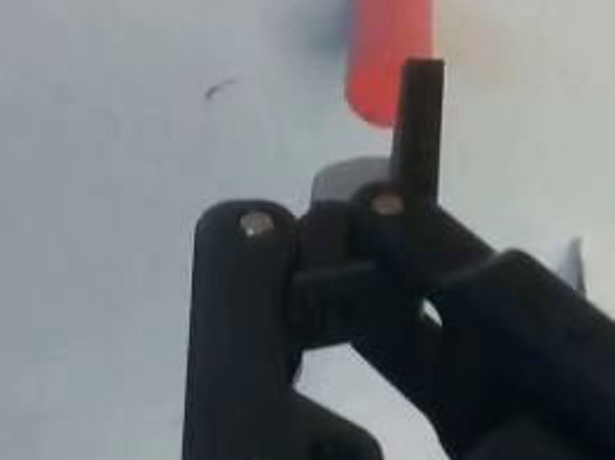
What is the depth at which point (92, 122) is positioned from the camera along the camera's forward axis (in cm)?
56.1

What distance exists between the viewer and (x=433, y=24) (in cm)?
51.8

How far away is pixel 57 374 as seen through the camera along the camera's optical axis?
650 mm

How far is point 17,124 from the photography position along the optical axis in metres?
0.565

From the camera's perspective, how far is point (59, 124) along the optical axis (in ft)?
1.847

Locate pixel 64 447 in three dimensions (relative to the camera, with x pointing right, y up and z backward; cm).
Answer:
(-11.3, -10.2, -68.0)

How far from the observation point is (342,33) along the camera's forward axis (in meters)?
0.524

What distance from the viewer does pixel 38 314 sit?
2.058ft

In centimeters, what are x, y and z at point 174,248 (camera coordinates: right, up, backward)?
(-5.4, -0.8, -59.7)

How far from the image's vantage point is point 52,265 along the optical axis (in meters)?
0.609

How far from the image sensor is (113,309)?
62.2 centimetres

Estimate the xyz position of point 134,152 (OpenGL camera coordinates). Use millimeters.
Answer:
(-66, 30, -568)
